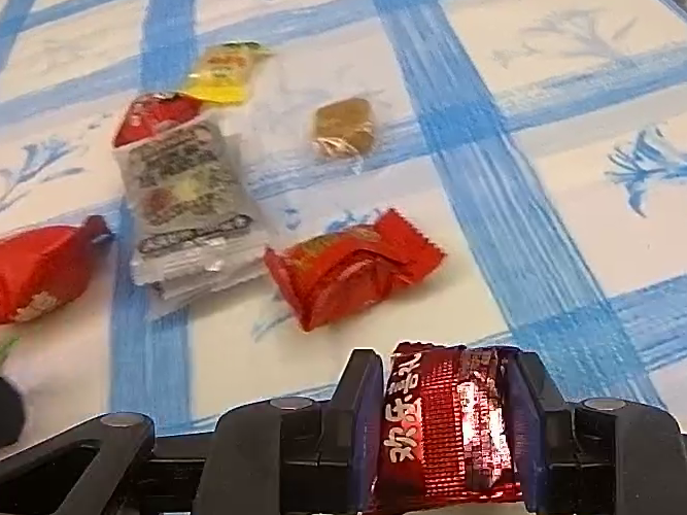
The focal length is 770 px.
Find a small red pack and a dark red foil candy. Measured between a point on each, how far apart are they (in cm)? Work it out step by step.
Small red pack: at (334, 275), depth ≈ 20.9 cm
Dark red foil candy: at (443, 443), depth ≈ 12.0 cm
Difference across the image ≈ 3.5 cm
Depth difference = 20.9 − 12.0 = 8.9 cm
Straight-line distance = √(difference across the image² + depth difference²) = √(3.5² + 8.9²) = 9.6 cm
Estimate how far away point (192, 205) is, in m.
0.24
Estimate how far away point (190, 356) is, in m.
0.21
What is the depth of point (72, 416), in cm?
20.1
